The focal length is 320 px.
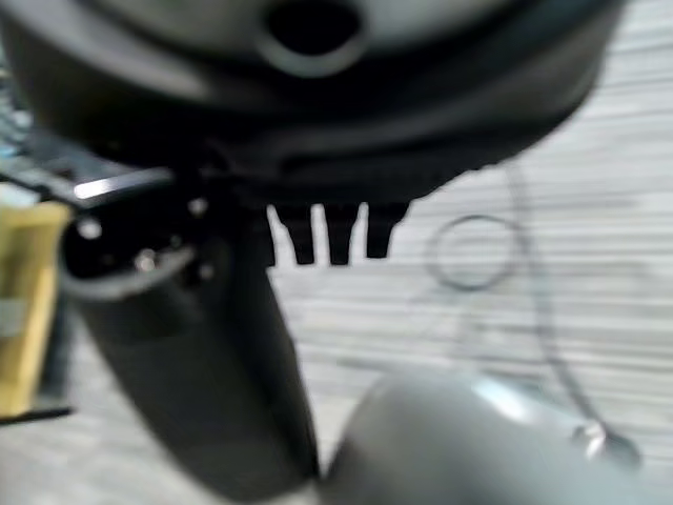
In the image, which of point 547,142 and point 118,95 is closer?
point 118,95

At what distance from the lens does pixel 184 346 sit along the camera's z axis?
64mm

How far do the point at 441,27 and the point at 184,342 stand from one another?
0.068 meters

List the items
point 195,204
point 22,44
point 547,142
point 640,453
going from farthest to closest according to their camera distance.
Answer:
point 547,142 > point 640,453 > point 195,204 > point 22,44

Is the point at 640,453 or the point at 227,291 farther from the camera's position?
the point at 640,453

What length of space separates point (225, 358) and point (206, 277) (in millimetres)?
19

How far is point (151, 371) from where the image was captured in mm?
67

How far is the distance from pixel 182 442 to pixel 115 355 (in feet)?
0.104

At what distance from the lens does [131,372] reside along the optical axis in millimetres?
67

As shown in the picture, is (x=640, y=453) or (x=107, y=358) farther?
(x=640, y=453)

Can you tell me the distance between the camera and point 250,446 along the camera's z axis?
8.5 cm

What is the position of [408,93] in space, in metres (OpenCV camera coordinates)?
(0.011, -0.025, 0.046)

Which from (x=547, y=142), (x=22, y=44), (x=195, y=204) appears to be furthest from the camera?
(x=547, y=142)

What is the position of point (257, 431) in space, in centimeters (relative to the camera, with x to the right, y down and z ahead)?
(-2.0, 4.5, 8.3)

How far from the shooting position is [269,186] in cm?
6.2

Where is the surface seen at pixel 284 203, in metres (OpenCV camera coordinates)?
(-0.011, -0.013, 0.070)

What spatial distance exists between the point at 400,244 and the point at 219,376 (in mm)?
582

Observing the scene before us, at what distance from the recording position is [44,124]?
0.049 meters

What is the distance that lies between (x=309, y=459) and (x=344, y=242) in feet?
0.262

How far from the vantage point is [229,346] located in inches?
2.65

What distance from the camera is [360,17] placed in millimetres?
40

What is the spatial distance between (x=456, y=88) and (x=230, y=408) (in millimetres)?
79

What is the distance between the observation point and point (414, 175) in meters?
0.061
